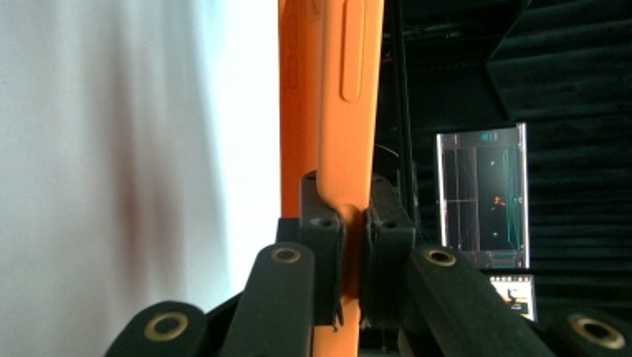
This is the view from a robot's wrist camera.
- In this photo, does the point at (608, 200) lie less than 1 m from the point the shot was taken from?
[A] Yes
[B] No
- B
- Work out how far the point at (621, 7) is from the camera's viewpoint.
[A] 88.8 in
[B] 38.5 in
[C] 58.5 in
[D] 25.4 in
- C
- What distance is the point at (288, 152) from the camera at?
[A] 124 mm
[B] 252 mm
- A
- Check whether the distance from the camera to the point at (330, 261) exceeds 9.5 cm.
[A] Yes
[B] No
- B
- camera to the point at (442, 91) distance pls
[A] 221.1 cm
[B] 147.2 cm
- B
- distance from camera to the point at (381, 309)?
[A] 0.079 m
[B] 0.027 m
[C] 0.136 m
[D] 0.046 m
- A
